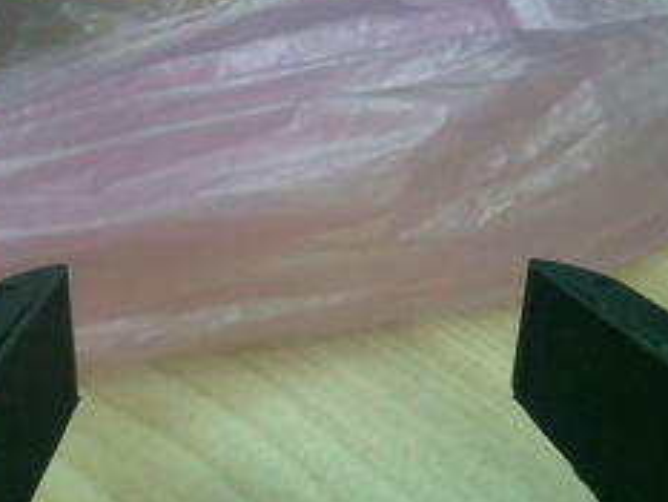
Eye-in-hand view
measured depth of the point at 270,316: 6 inches
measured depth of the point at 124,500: 5 inches
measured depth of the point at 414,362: 7 inches
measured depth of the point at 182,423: 6 inches
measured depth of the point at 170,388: 6 inches
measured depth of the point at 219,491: 5 inches
